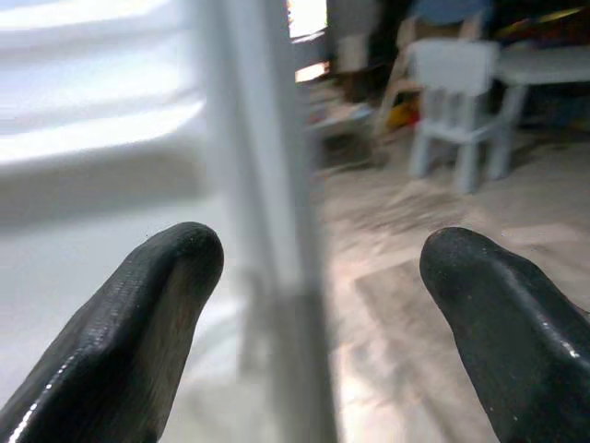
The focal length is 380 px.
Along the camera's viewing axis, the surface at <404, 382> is 36.5 inches out.
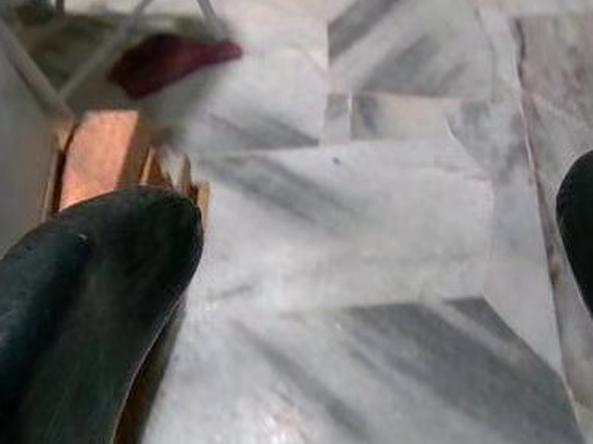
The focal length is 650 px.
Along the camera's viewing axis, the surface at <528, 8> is 50.4 inches out.
